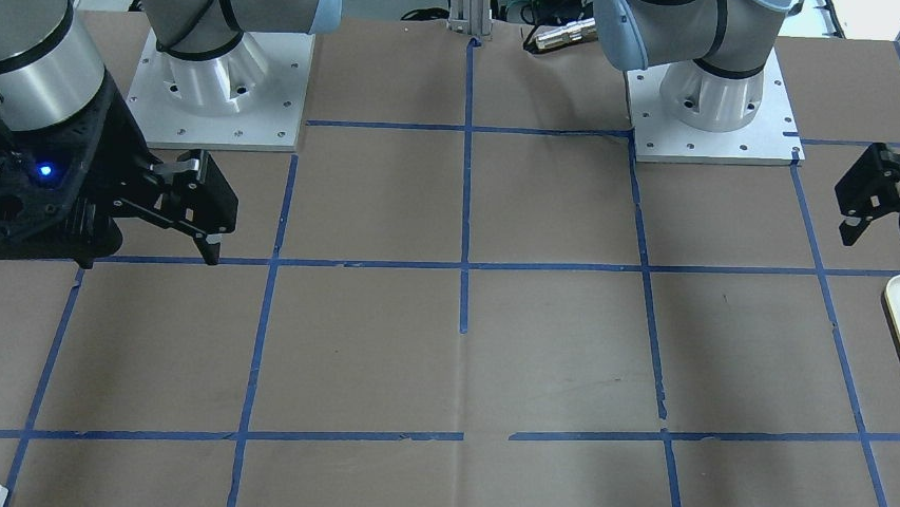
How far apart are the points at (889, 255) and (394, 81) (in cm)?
76.8
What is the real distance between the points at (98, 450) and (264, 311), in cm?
24.1
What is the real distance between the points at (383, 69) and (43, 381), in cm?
64.7
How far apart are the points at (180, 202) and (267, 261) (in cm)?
45.9
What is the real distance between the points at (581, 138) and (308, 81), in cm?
42.5
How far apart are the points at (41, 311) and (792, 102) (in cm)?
109.6
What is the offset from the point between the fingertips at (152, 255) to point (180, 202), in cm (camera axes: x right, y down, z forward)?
4.5, -3.2, -5.1
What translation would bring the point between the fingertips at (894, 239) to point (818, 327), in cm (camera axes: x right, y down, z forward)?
5.8, 7.8, 30.7
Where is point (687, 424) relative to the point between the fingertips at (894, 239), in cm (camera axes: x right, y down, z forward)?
-12.8, 19.1, 22.9
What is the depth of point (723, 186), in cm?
105.8
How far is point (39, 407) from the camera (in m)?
0.846
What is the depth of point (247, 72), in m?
1.048
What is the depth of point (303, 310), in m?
0.933
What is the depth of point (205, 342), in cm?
90.0
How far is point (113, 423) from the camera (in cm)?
83.9
